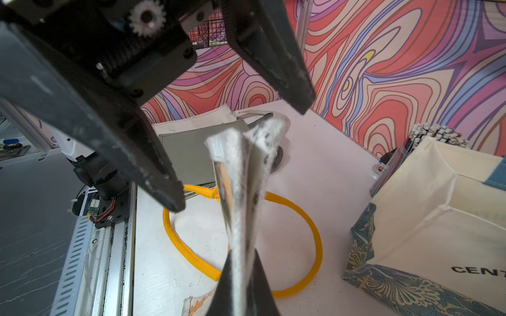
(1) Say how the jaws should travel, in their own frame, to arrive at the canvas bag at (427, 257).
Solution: right by 0.226m / down by 0.113m / forward by 0.084m
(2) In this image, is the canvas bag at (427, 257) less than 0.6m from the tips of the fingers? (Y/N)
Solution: Y
